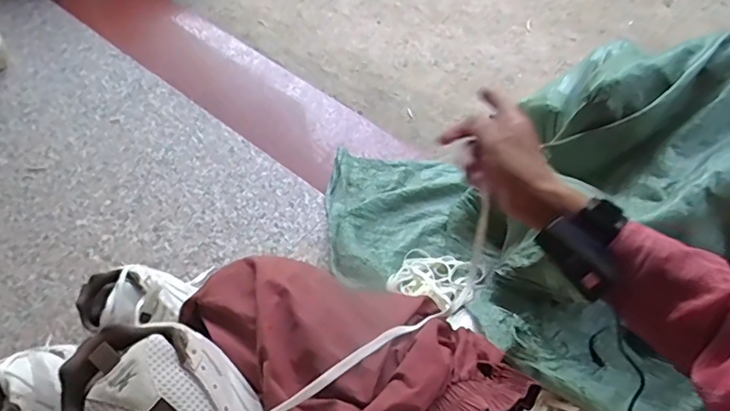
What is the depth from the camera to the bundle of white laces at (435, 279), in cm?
90.2
